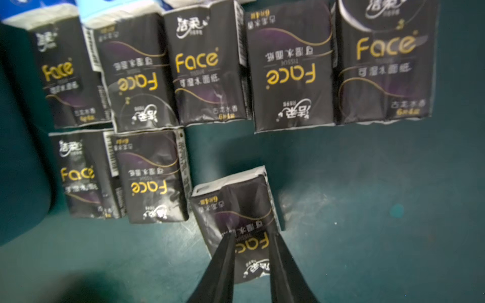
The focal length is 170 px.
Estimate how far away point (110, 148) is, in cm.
12.2
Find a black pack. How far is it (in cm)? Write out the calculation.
Position in the image: (288, 29)
Opposite edges: (250, 68), (331, 61)
Size in the image = √((331 − 250)² + (68 − 61)²) = 81 px
True size ≈ 4.4 cm
Depth = focal length × true size / size in the image = 170 × 4.4 / 81 = 9.2 cm
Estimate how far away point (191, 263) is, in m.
0.153
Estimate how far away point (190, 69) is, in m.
0.100
